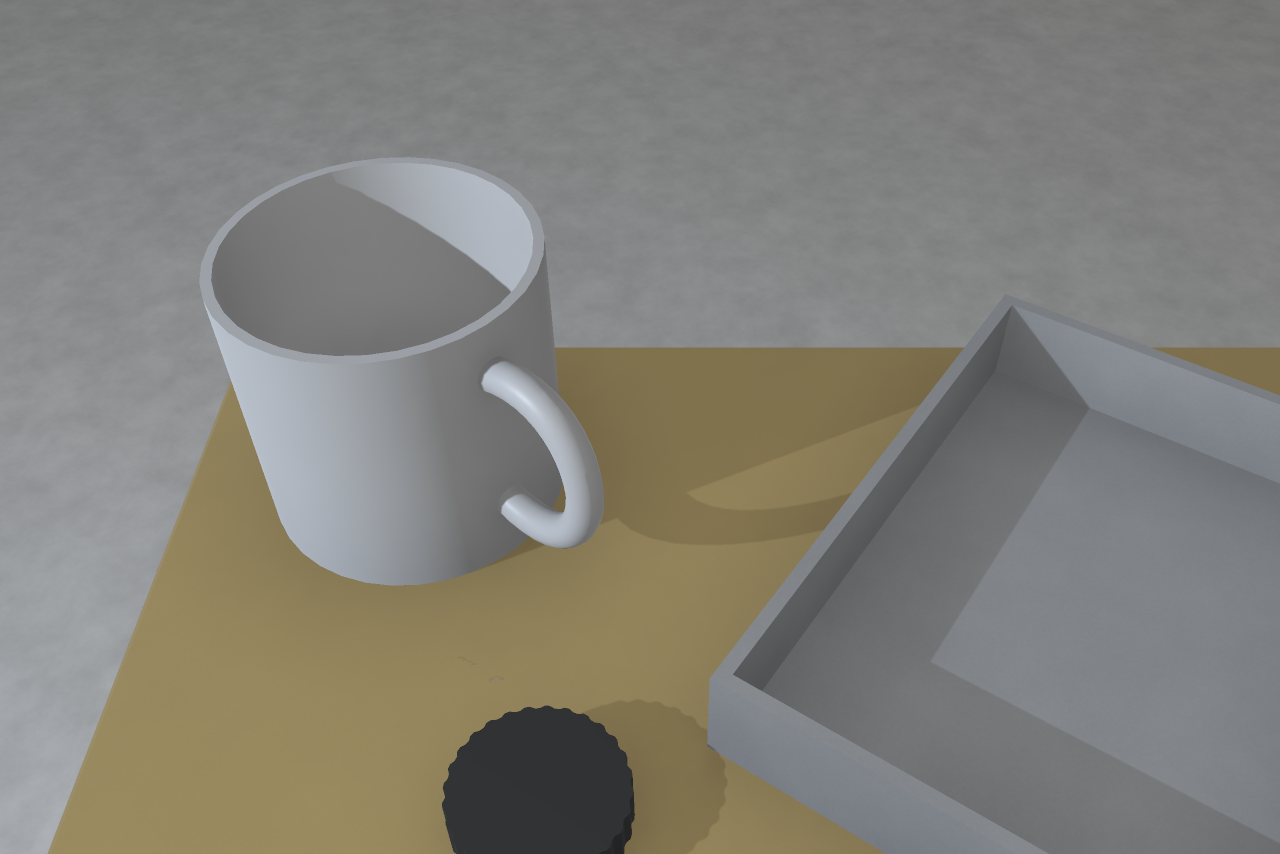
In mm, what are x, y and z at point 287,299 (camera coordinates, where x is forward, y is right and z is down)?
(359, -105, -38)

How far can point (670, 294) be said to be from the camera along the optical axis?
1.834 m

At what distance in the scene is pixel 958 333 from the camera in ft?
5.765

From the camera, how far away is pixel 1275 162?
2.057 meters

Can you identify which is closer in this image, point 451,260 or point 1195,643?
point 1195,643

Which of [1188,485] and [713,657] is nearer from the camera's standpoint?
[713,657]

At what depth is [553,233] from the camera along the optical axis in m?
1.951

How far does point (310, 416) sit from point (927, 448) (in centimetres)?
18.1

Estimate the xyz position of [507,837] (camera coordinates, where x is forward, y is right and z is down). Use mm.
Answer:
(279, -31, 95)

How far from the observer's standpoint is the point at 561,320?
5.889 feet

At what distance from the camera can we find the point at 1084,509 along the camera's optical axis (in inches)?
14.14

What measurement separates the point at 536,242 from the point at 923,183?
182.2 cm

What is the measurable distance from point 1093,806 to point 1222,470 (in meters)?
0.130

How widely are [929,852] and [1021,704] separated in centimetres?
5.6

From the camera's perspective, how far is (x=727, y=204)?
2000 mm

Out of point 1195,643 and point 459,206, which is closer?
point 1195,643

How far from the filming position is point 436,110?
223.1 centimetres
